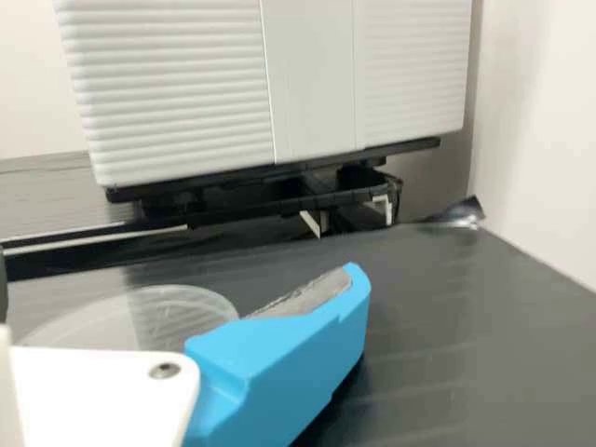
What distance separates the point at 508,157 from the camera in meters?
0.358

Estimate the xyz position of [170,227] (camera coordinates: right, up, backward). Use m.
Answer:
(-0.108, -0.004, -0.357)

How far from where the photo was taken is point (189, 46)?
27.0cm

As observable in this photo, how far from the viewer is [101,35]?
250mm

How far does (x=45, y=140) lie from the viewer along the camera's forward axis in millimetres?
889

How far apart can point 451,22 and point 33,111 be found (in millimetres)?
854

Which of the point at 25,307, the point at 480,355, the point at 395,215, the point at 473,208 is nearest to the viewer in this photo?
the point at 480,355

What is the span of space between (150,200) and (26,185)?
0.293 metres

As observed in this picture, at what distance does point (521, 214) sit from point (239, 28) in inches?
10.56

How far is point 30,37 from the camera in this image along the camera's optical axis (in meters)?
0.824

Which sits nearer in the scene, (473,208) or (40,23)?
(473,208)

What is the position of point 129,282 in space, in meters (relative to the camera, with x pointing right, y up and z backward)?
(-0.091, -0.032, -0.230)

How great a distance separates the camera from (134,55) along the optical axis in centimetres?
26.0

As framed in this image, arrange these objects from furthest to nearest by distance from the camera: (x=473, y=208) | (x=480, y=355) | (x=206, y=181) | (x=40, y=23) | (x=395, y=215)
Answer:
1. (x=40, y=23)
2. (x=395, y=215)
3. (x=206, y=181)
4. (x=473, y=208)
5. (x=480, y=355)

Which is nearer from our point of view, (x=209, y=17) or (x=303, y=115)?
(x=209, y=17)

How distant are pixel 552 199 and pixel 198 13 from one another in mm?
288

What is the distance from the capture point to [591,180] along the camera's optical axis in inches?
11.46

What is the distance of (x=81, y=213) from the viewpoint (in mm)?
394

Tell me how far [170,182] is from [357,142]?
14.7 cm

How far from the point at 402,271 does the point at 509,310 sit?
0.169 feet

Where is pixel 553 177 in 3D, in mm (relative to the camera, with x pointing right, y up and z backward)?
(194, 35, -320)

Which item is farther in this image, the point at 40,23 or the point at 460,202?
the point at 40,23

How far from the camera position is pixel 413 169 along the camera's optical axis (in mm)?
490
